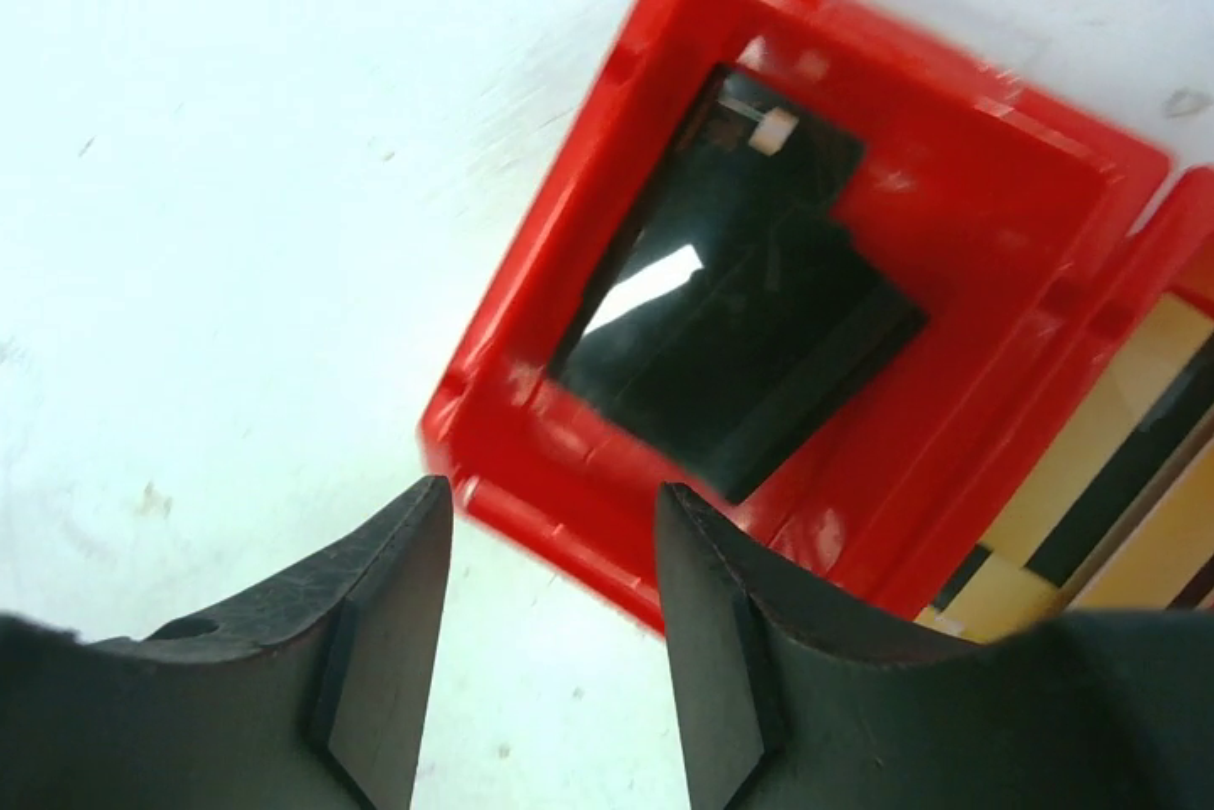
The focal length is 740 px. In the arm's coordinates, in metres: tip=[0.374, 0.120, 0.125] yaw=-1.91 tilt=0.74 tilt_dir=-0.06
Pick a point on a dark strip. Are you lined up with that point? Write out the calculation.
Dark strip: at (1203, 380)
Where the gripper would land if it went straight down: (626, 411)
Error right in the picture ~ 0.165 m
Error up in the picture ~ 0.017 m
Picture right, in the arm's axes = (cos(yaw), sin(yaw)) = (cos(-1.91), sin(-1.91)) = (-0.333, -0.943)
Picture up, in the arm's axes = (-sin(yaw), cos(yaw)) = (0.943, -0.333)
Move = error right * picture right + error up * picture up = 0.165 * (-0.333, -0.943) + 0.017 * (0.943, -0.333) = (-0.039, -0.161) m
New position = tip + move = (0.374, 0.120) + (-0.039, -0.161) = (0.335, -0.041) m
Distance to move = sqrt((-0.039)**2 + (-0.161)**2) = 0.166 m
Lined up (within 0.02 m)? 0.166 >= 0.02, so no
